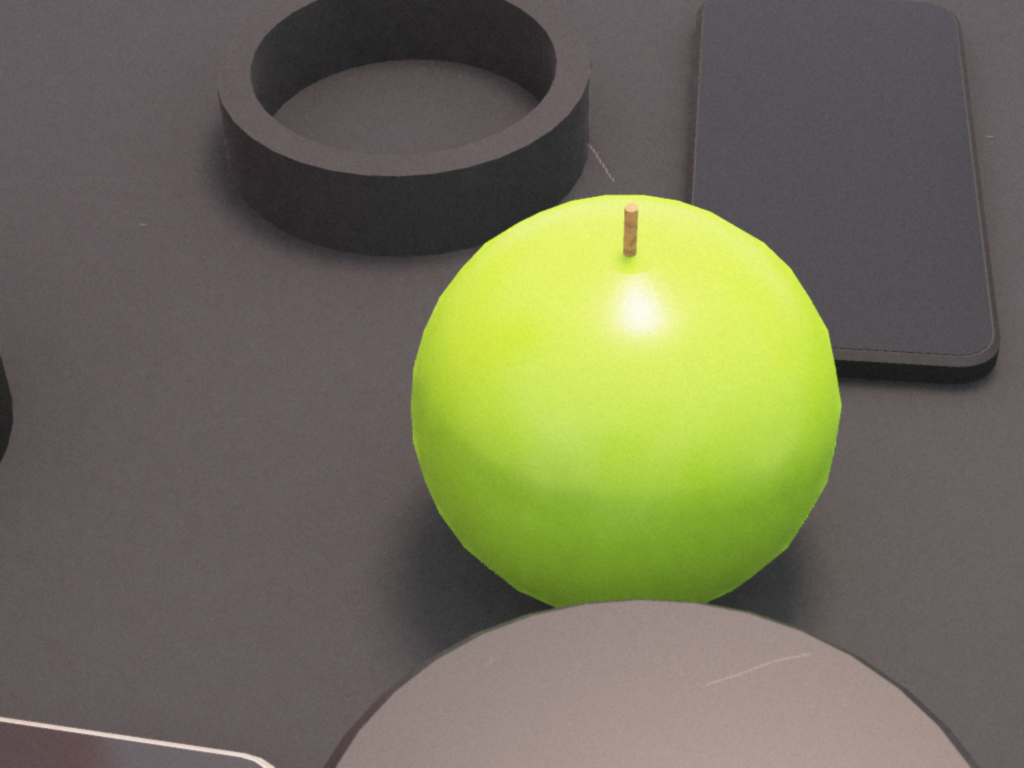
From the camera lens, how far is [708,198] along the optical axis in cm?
45.6

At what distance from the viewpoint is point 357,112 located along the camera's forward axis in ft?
1.635

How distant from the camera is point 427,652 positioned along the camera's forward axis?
36.7 cm

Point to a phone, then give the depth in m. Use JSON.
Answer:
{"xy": [853, 173], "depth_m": 0.463}

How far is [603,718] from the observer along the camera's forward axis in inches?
7.91

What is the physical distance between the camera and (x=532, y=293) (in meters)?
0.334

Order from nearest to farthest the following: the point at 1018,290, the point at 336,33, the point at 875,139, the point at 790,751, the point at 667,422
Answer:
the point at 790,751
the point at 667,422
the point at 1018,290
the point at 875,139
the point at 336,33

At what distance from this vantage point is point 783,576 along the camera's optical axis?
1.246ft

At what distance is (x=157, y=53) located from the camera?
520 mm

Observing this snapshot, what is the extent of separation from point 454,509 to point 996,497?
0.398ft

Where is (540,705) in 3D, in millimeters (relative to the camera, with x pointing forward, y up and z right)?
(202, -34, 3)

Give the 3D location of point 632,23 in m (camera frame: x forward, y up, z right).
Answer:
(0.528, 0.100, 0.033)

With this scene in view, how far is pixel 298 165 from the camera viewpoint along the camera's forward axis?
0.444 meters

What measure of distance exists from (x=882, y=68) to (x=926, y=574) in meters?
0.167

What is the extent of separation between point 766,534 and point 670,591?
0.020 metres

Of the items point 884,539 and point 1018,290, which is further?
point 1018,290

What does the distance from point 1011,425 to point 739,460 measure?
0.107 m

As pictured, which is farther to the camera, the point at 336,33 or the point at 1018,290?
the point at 336,33
